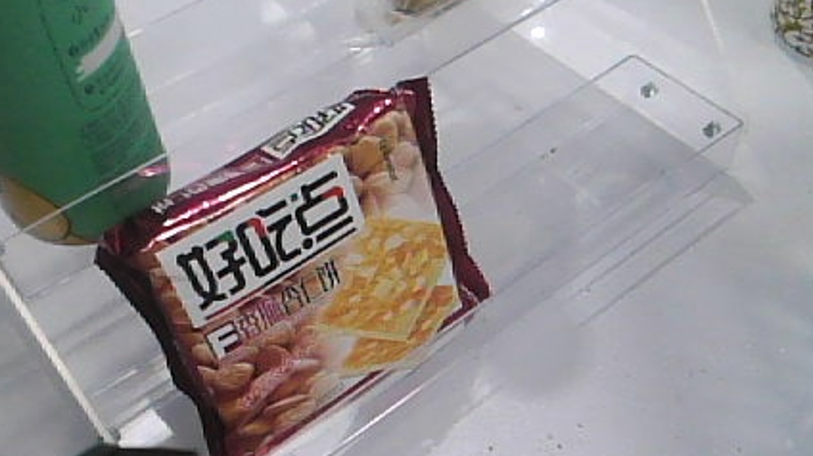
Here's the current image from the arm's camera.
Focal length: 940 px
is the snack bag at (300, 274) thinner than 10 centimeters across
Format: JSON
=> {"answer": false}
What distance separates the snack bag at (300, 274) from the camera? Measure in cm. A rough figure will do. Format: JSON
=> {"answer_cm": 36}
